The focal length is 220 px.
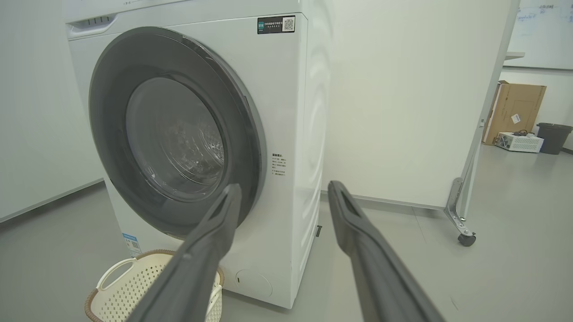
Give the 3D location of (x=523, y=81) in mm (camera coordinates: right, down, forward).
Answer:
(2585, -843, 2287)

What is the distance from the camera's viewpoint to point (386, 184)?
3.607 feet

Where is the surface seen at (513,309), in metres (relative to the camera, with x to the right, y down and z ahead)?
(0.689, 0.460, 0.621)

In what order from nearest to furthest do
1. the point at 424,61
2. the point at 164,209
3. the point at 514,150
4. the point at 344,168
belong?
the point at 164,209
the point at 424,61
the point at 344,168
the point at 514,150

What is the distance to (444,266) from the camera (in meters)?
0.801

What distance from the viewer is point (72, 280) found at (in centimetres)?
69.9

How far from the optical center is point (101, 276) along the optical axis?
72.1 centimetres

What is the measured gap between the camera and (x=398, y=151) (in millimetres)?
1038

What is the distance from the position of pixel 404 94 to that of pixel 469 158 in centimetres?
42.4

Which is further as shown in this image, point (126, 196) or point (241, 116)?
point (126, 196)

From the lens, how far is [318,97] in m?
0.530

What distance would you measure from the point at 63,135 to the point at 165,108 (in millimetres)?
1063

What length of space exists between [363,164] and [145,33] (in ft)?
3.213

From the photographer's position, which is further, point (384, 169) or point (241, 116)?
point (384, 169)

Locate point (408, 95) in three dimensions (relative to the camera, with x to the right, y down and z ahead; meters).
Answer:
(0.531, -0.273, 0.957)

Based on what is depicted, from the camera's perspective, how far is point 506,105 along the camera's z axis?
2208 millimetres

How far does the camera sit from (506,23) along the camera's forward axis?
0.806 m

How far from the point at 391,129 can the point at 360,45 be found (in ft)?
1.293

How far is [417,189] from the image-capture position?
1.073 meters

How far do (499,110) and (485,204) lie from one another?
5.500 ft

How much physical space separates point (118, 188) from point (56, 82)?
0.938 metres

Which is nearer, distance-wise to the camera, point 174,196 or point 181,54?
point 181,54

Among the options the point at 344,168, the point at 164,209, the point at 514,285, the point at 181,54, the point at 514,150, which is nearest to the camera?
the point at 181,54
